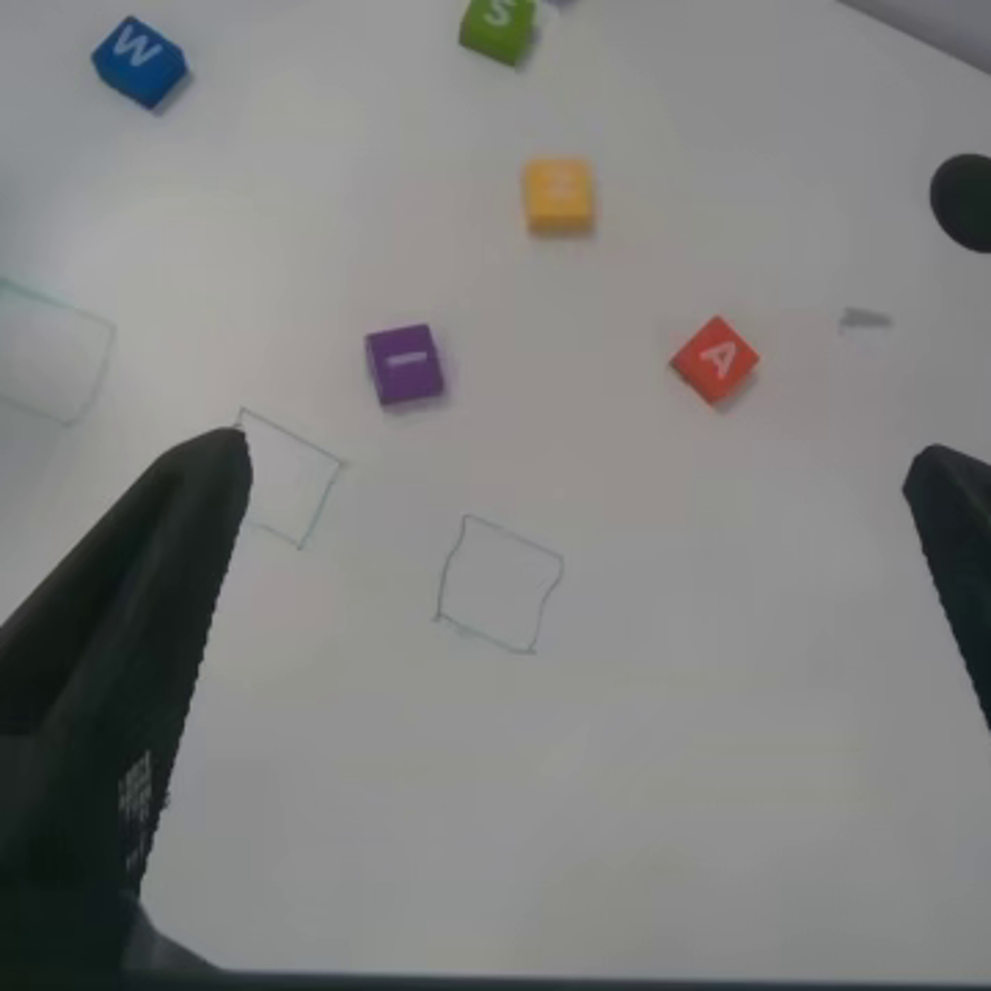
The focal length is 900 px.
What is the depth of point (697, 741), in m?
0.404
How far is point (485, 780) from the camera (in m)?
0.386
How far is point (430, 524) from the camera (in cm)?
40.5
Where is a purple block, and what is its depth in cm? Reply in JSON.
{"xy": [400, 348], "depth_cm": 40.2}
